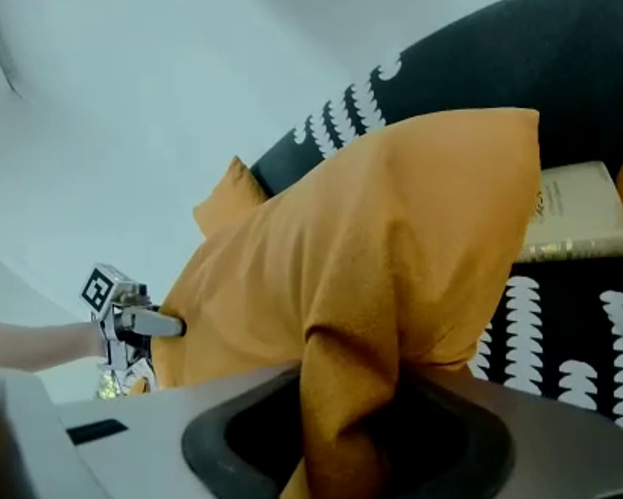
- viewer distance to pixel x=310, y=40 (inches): 14.1
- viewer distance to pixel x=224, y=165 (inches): 32.1
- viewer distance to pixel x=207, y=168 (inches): 34.6
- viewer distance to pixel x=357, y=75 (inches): 15.0
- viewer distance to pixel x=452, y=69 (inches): 9.7
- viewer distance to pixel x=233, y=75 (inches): 19.3
